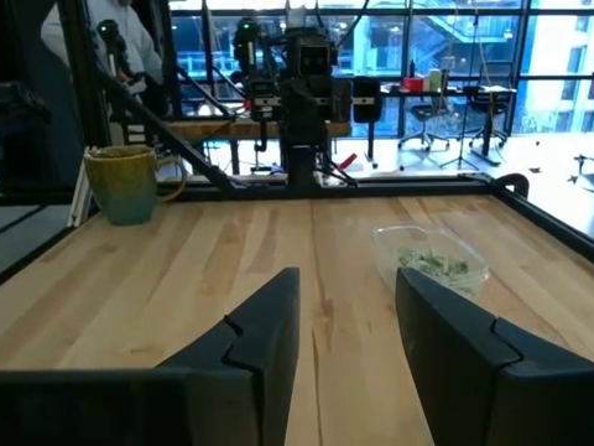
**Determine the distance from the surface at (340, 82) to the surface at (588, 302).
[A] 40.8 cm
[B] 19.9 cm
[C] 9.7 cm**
A

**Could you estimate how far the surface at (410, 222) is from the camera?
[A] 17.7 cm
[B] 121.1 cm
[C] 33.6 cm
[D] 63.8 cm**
D

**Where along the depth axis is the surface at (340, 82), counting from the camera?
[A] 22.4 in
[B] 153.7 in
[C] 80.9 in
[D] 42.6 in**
A

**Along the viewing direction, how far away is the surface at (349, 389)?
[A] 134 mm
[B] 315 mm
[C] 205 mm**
B

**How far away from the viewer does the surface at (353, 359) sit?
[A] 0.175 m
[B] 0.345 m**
B

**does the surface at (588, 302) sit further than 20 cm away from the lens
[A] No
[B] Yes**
B

